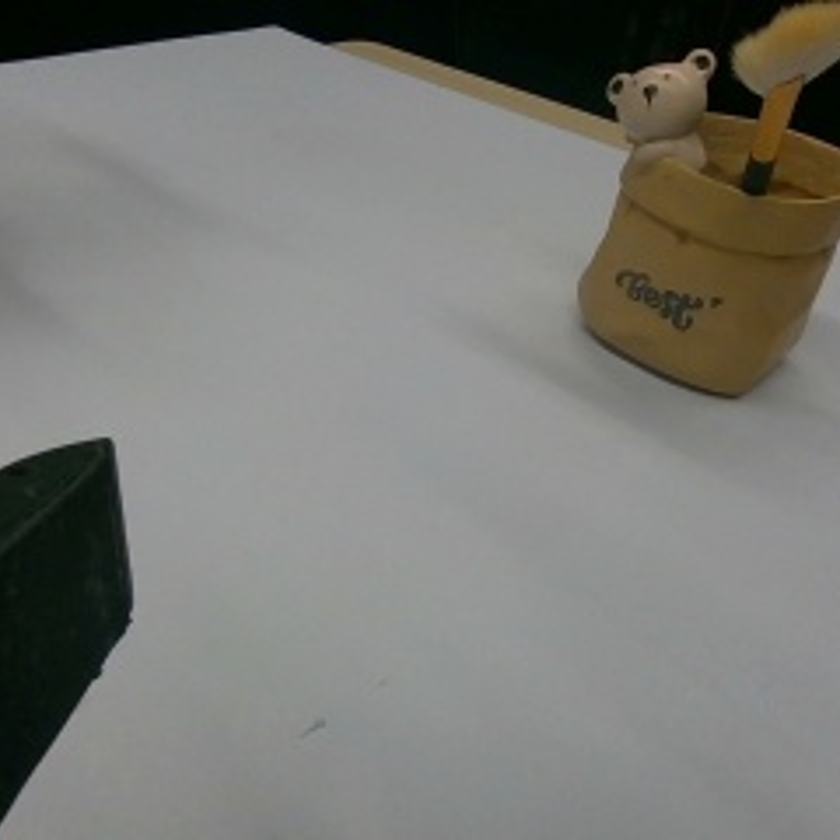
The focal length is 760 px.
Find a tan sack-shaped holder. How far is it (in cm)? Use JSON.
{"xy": [701, 281], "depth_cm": 25.2}
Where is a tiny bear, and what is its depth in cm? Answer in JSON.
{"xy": [659, 96], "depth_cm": 23.7}
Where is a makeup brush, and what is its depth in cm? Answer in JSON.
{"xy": [799, 43], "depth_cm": 16.7}
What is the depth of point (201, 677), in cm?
17.8
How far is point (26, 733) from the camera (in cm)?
6.9
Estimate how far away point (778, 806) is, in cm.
16.3
